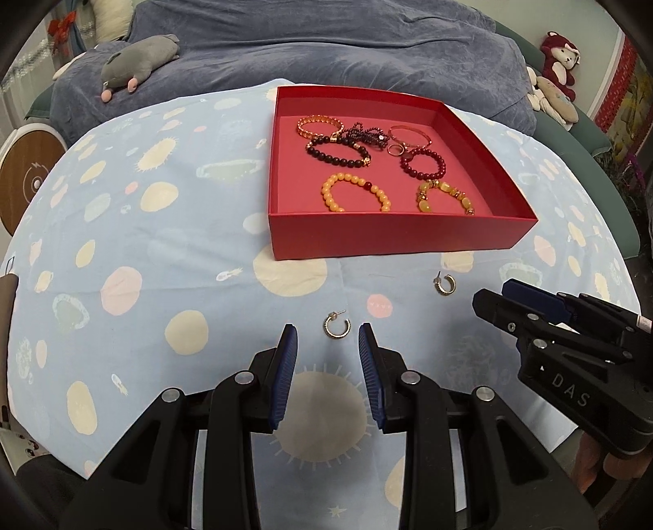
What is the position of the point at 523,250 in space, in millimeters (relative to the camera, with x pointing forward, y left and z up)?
(219, -219, 16)

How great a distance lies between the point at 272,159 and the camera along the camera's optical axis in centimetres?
17.5

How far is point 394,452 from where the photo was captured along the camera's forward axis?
0.122 metres

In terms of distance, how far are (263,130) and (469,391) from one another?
350 millimetres

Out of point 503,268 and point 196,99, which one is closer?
point 503,268

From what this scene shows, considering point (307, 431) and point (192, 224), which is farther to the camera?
point (192, 224)

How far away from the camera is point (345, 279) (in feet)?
0.601

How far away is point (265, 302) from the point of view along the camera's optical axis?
6.62 inches

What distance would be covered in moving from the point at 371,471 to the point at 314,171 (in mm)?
259

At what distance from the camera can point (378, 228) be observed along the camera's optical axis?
163mm

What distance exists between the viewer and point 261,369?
0.088 metres

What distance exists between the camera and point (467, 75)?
2.456 feet

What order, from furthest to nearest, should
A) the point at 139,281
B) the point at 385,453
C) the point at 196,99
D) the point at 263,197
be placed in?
the point at 196,99 > the point at 263,197 > the point at 139,281 > the point at 385,453

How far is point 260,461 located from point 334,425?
5.2cm

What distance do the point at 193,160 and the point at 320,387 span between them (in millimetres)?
268

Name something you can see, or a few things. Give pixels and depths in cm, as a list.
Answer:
- blue spotted cloth (134, 228): 19.0 cm

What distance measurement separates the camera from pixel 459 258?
20.3cm

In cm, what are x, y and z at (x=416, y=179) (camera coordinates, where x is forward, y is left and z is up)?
(25.3, -9.9, 9.4)
